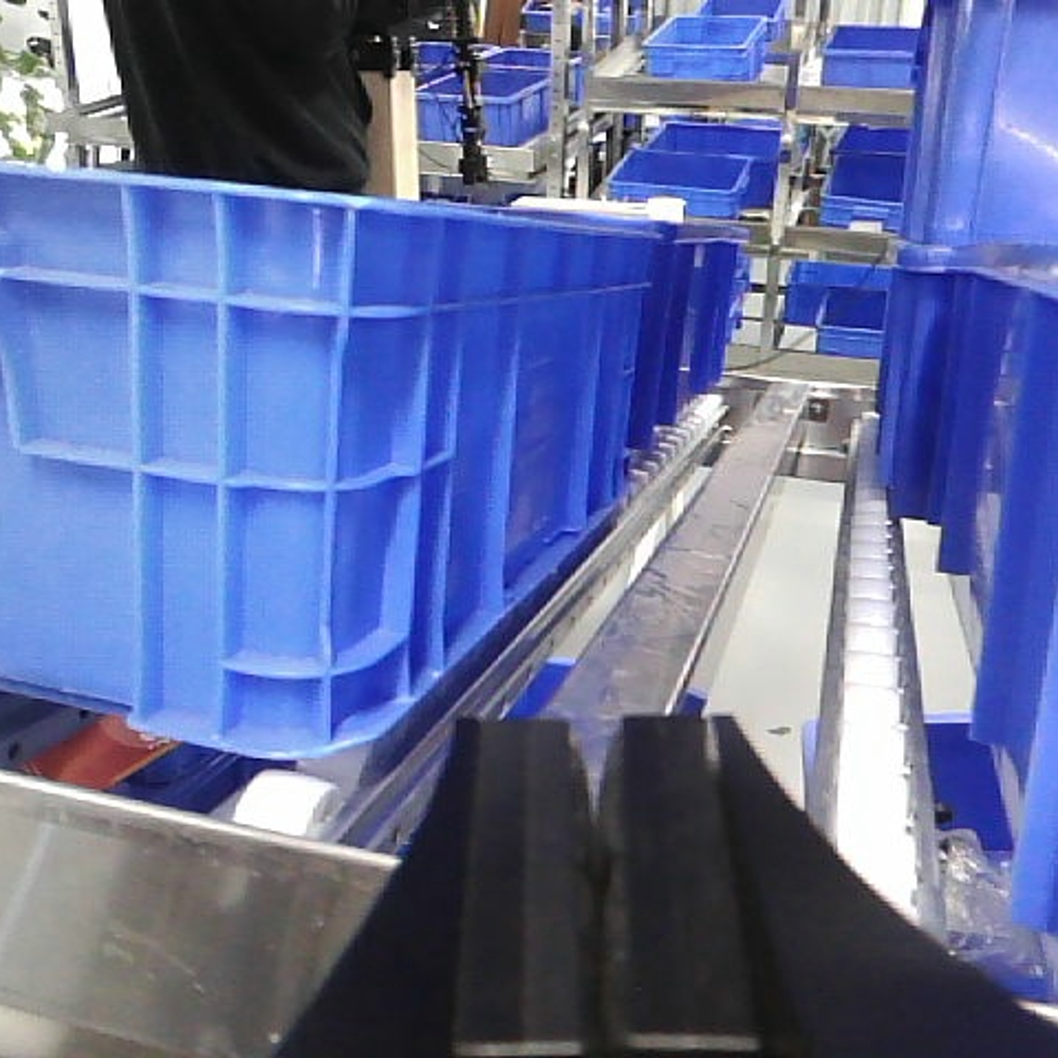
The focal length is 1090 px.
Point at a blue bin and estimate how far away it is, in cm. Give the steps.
Location: (283, 422)
Edge pixels: (254, 754), (308, 195)
Apparent size = sqrt((308 - 254)^2 + (754 - 195)^2) = 562 px
Physical size: about 16.0 cm
Depth = focal length * physical size / apparent size = 1090 * 16.0 / 562 = 31.0 cm
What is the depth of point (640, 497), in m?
0.710
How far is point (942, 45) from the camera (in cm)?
67.0
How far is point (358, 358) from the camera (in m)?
0.300
